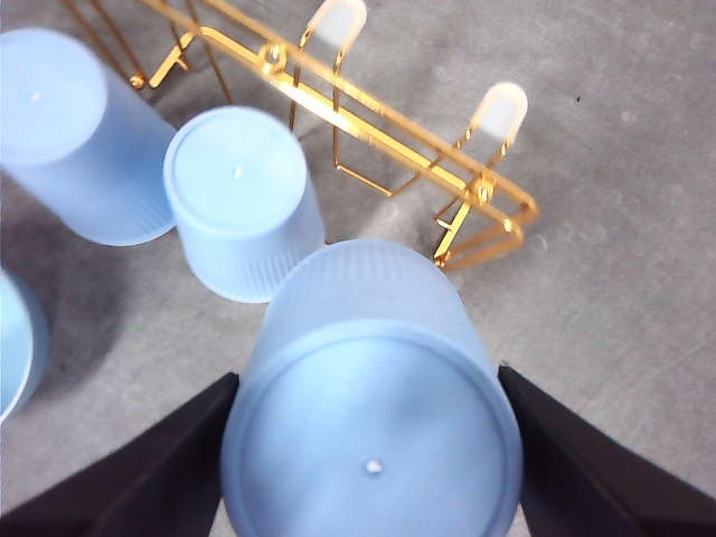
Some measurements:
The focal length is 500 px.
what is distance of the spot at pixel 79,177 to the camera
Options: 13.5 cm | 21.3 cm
21.3 cm
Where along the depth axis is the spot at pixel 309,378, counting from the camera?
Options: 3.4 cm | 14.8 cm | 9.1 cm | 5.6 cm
9.1 cm
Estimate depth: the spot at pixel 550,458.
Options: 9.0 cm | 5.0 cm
9.0 cm
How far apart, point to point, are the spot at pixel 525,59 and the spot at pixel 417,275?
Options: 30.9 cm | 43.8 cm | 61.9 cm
30.9 cm
